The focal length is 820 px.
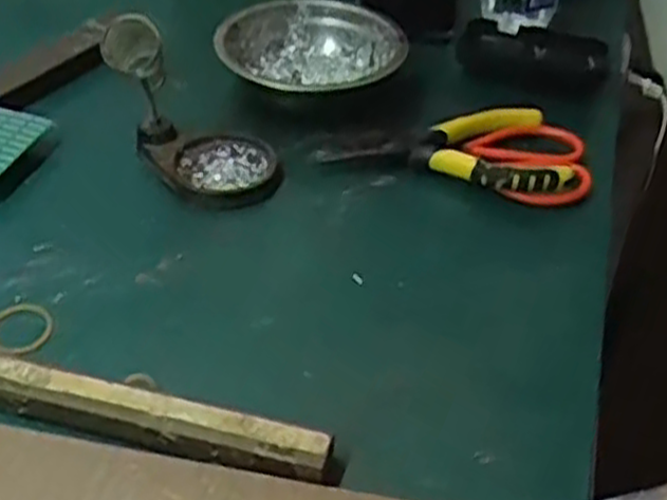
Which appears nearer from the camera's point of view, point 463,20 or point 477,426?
point 477,426

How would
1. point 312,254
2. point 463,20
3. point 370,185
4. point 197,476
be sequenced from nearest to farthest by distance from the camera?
point 197,476, point 312,254, point 370,185, point 463,20

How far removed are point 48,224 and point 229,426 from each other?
187 millimetres

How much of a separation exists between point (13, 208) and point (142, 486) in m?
0.210

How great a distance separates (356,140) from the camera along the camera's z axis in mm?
516

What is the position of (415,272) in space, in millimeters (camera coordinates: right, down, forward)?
(43, 12, 432)

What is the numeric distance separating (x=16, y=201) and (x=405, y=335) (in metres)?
0.237

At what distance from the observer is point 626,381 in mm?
931

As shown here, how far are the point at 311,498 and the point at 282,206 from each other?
19.3 centimetres

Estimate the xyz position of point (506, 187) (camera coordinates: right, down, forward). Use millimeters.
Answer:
(99, -36, 472)

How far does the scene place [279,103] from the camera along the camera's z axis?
53.6cm

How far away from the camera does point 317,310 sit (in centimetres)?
41.9

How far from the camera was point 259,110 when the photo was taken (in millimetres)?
531

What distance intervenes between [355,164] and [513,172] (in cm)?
9.4

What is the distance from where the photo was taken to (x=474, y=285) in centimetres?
42.4

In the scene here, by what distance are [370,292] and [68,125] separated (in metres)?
0.233

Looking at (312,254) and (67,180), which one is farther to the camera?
(67,180)

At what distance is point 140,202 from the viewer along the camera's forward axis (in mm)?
477

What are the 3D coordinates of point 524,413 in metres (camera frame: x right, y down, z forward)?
(0.088, 0.075, 0.376)

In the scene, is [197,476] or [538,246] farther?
[538,246]

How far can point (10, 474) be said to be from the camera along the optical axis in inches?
13.17

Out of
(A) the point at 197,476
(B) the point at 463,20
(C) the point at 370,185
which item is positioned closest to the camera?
(A) the point at 197,476

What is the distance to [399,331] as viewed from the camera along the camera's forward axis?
16.24 inches
